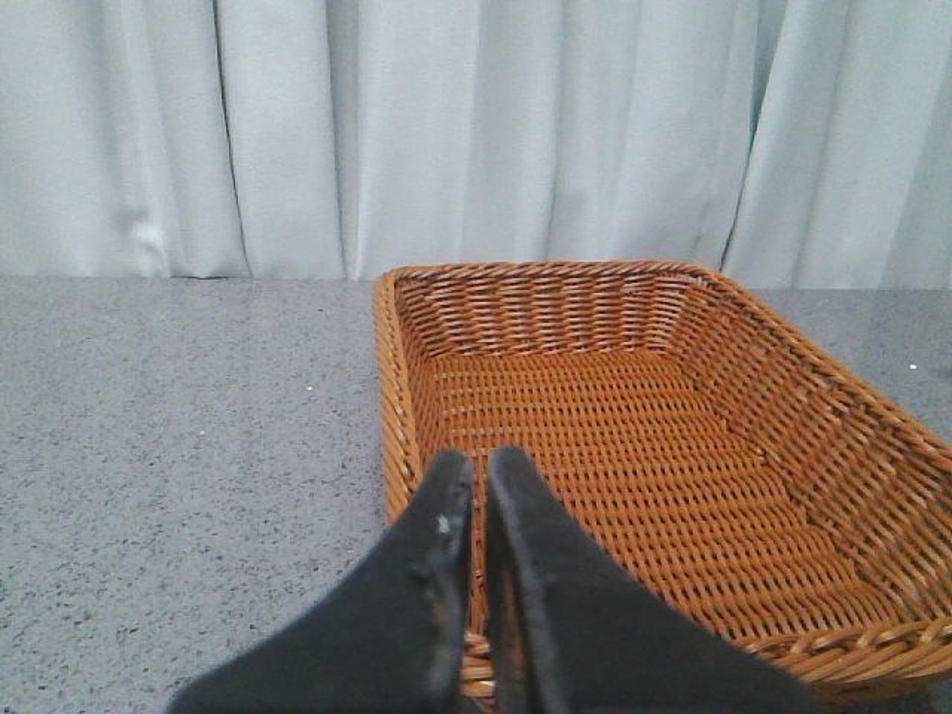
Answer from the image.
Where is the brown wicker basket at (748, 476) left-right relative to the gripper fingers, and how far in cm? Answer in a sentence.
With respect to the gripper tips, the lateral displacement of the brown wicker basket is 14.6 centimeters to the right.
How far should I advance the hand so its fingertips are level with the brown wicker basket in cm? Answer in a sentence.
The remaining forward travel before the fingers are even with the brown wicker basket is 23.5 centimeters.
